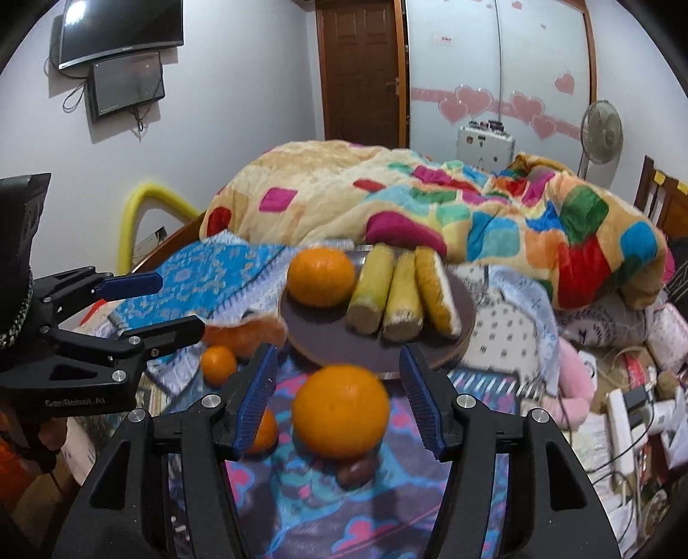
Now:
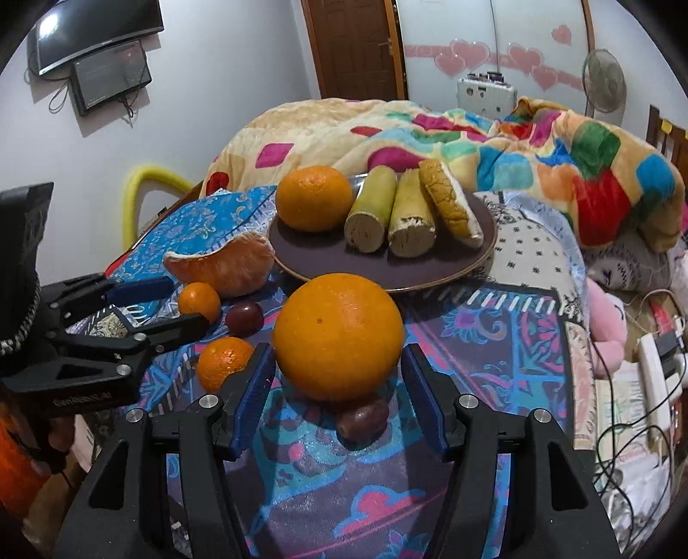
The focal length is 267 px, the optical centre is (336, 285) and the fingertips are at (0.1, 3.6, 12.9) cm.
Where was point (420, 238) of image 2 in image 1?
[409, 328]
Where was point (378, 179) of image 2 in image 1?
[378, 263]
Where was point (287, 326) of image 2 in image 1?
[298, 397]
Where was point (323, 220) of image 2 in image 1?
[328, 301]
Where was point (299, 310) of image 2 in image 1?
[309, 387]
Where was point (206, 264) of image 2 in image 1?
[226, 332]
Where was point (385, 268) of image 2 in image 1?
[378, 350]
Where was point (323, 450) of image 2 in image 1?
[325, 491]
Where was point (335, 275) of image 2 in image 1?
[339, 365]
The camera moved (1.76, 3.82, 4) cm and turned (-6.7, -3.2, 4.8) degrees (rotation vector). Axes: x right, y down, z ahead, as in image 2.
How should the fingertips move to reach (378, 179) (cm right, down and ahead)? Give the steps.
In image 1: (378, 263)
Lens distortion: too large to triangulate
Depth by eye ≈ 23.2 cm
Right of the camera ≈ 3.9 cm
Down from the camera ≈ -9.8 cm
From the fingertips = (right, down, depth) − fingertips = (3.9, -9.8, 23.2) − (0.1, 3.6, 12.9) = (3.8, -13.4, 10.3) cm
If I closed now, would that point be between the fingertips? no
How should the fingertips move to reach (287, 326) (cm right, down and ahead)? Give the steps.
In image 1: (298, 397)
Lens distortion: too large to triangulate
Depth by eye ≈ 11.6 cm
Right of the camera = (x − centre x) × depth / focal length = (287 − 336) × 11.6 / 267 = -2.1 cm
Down from the camera = (y − centre y) × depth / focal length = (326 − 285) × 11.6 / 267 = 1.8 cm
From the fingertips = (right, down, depth) − fingertips = (-2.1, 1.8, 11.6) − (0.1, 3.6, 12.9) = (-2.2, -1.8, -1.3) cm
If I closed now, would that point be between the fingertips? no
